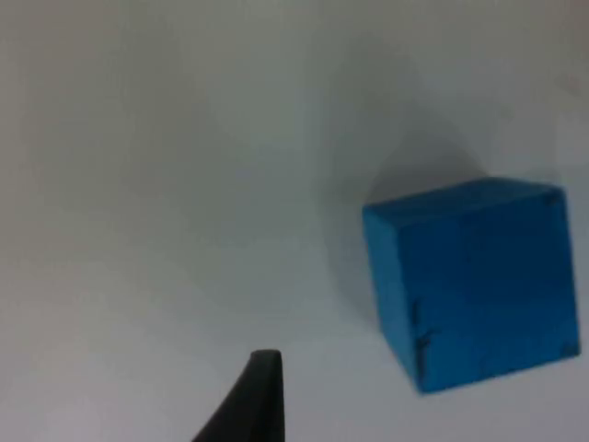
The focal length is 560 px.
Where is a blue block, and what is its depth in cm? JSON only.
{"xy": [471, 262], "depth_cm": 15.9}
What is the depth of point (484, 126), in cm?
20.6
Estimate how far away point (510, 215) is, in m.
0.158
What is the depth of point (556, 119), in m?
0.207
